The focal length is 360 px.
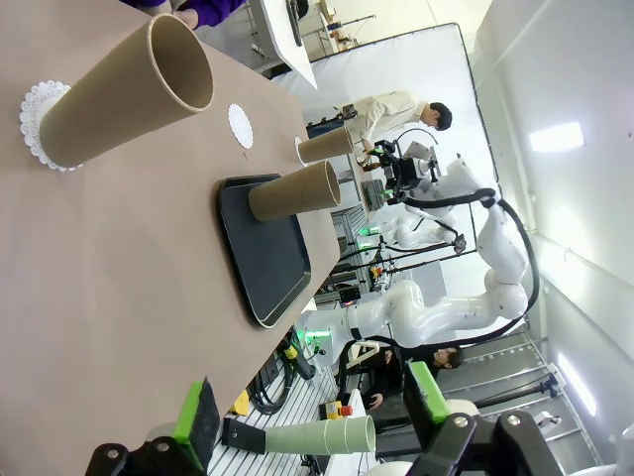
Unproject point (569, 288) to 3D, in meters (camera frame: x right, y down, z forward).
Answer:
(2.649, 0.440, 3.018)

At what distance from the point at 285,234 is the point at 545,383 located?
720 millimetres

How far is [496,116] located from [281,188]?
4.003 m

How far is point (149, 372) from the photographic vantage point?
325mm

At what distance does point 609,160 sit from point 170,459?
304.3cm

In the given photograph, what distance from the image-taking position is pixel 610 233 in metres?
2.168

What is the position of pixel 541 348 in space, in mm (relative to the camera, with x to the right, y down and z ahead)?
(2988, 1341, 3878)

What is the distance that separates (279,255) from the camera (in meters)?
0.788

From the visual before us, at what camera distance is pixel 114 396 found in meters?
0.271

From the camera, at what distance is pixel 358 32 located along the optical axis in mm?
3684

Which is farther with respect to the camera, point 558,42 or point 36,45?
point 558,42

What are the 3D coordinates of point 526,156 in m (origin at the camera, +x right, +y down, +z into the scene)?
(2.391, -0.989, 3.424)

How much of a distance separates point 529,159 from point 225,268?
393.5 centimetres

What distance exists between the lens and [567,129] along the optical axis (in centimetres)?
246.2

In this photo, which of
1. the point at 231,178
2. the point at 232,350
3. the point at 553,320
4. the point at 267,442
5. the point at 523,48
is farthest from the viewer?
the point at 553,320

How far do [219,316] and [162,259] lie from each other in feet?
0.430

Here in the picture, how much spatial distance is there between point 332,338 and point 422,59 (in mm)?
3062

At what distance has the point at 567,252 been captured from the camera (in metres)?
2.961

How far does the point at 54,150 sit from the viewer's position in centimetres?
24.4

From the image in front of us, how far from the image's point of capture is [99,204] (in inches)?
12.20

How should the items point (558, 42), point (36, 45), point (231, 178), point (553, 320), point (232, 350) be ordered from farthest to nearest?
1. point (553, 320)
2. point (558, 42)
3. point (231, 178)
4. point (232, 350)
5. point (36, 45)

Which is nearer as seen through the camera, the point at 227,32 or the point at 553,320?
the point at 227,32

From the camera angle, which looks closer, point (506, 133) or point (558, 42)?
point (558, 42)
